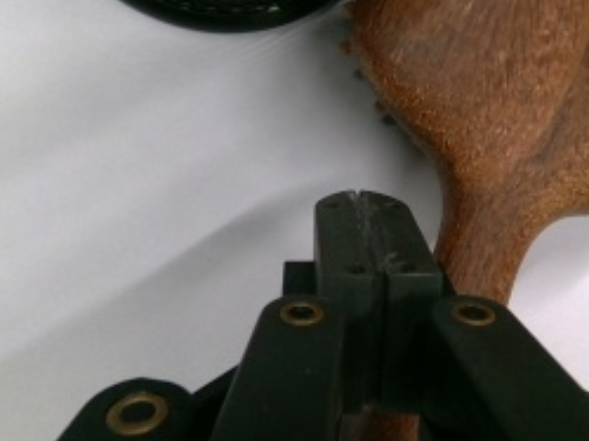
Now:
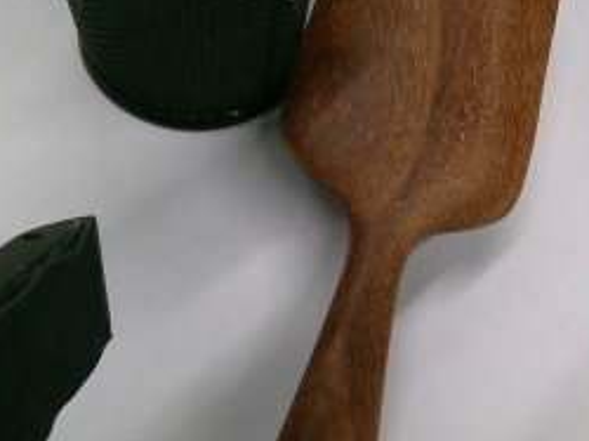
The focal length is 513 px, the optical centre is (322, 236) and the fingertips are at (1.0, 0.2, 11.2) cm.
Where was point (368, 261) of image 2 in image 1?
[477, 252]
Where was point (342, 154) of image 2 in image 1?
[453, 81]
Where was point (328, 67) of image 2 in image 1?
out of view
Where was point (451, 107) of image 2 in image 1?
out of view
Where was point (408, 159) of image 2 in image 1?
[554, 99]
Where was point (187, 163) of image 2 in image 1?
[203, 79]
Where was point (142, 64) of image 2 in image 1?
out of view
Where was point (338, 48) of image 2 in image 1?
out of view
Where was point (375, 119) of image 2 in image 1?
[509, 29]
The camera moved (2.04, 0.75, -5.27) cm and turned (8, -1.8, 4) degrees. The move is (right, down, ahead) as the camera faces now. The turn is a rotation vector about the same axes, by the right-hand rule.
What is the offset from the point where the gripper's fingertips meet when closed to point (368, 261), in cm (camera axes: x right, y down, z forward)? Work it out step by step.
Match in image 1: (477, 252)
Lens distortion: small
Corrected for the turn = (477, 252) rotated by (-8, 1.8, -4) degrees = (500, 313)
Shift in x = 500 - 368 = 132 px
Pixels from centre = 500 - 322 = 178 px
Depth = (focal length · move right - pixels from centre · move ahead) / shift = (513 · 2.04 - 178 · (-5.27)) / 132 = (1046.52 - (-938.06)) / 132 = 1984.58 / 132 = 15.0 cm
Right of the camera = (x - centre x) · depth / focal length = (368 - 322) · 15.0 / 513 = 1.3 cm
Down from the camera = (y - centre y) · depth / focal length = (261 - 236) · 15.0 / 513 = 0.7 cm
Offset = (right, down, depth) - fingertips = (1.3, 0.7, 15.0) - (1.0, 0.2, 11.2) = (0.3, 0.5, 3.8) cm
If I closed now, would that point be between the fingertips? no
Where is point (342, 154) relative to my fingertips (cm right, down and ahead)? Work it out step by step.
Match in image 1: (453, 81)
Lens distortion: small
Corrected for the turn = (453, 81) rotated by (-8, 1.8, -4) degrees = (457, 147)
Shift in x = 457 - 342 = 115 px
Pixels from centre = 457 - 322 = 135 px
Depth = (focal length · move right - pixels from centre · move ahead) / shift = (513 · 2.04 - 135 · (-5.27)) / 115 = (1046.52 - (-711.45)) / 115 = 1757.97 / 115 = 15.3 cm
Right of the camera = (x - centre x) · depth / focal length = (342 - 322) · 15.3 / 513 = 0.6 cm
Down from the camera = (y - centre y) · depth / focal length = (154 - 236) · 15.3 / 513 = -2.4 cm
Offset = (right, down, depth) - fingertips = (0.6, -2.4, 15.3) - (1.0, 0.2, 11.2) = (-0.4, -2.6, 4.1) cm
If I closed now, would that point be between the fingertips? no
